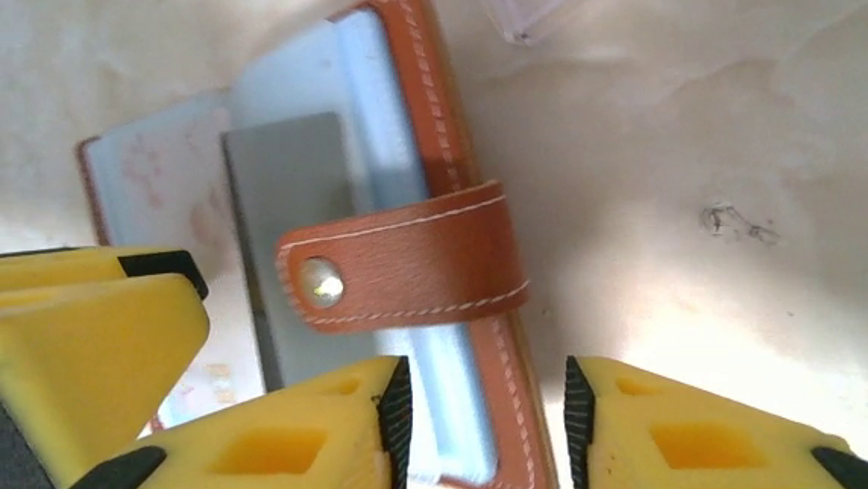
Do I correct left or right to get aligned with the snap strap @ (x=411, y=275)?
Left.
